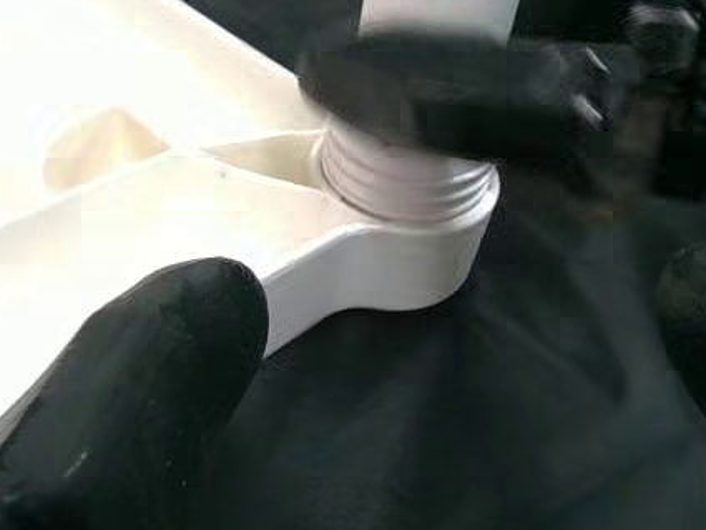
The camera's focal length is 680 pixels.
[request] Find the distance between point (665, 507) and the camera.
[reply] 15.1 centimeters
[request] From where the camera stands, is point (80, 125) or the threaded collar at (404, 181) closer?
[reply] The threaded collar at (404, 181)
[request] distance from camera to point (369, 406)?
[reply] 16.1 centimeters
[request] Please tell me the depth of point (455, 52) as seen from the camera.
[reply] 11.7 centimeters
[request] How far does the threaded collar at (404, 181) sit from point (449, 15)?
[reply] 4.1 centimeters
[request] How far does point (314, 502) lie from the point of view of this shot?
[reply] 14.4 centimeters
